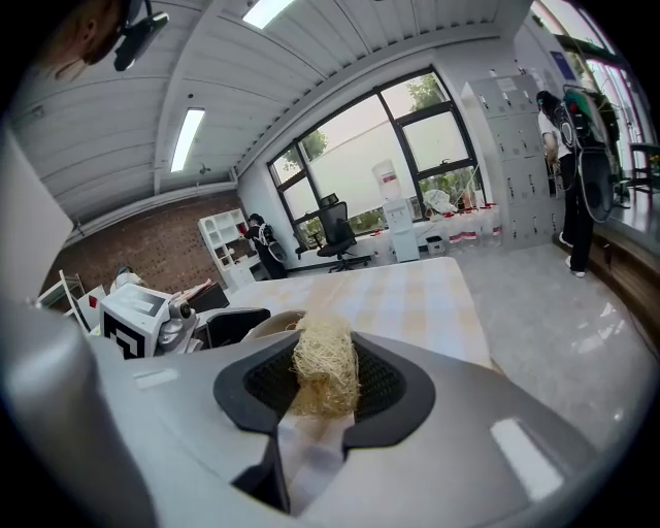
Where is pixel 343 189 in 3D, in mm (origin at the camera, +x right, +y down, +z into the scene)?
(269, -1214, 2624)

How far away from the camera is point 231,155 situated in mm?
2561

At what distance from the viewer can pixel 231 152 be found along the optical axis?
246.8 cm

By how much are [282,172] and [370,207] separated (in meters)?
2.053

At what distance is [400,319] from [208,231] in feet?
12.103

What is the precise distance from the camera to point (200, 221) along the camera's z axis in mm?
2610

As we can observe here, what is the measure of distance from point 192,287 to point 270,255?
1754mm

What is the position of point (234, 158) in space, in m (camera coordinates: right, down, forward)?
(-2.040, -2.151, 2.726)

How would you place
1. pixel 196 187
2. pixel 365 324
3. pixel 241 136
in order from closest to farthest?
pixel 365 324
pixel 241 136
pixel 196 187

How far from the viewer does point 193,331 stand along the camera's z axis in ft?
0.455

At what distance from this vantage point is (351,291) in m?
0.315

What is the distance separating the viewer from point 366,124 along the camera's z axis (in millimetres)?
1970

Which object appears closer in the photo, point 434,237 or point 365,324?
point 365,324

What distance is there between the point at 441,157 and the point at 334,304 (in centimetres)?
257.9

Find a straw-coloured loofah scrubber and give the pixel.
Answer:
(322,366)

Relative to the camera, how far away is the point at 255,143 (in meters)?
2.563

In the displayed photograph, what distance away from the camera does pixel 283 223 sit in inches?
127.21

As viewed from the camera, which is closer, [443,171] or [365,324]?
[365,324]
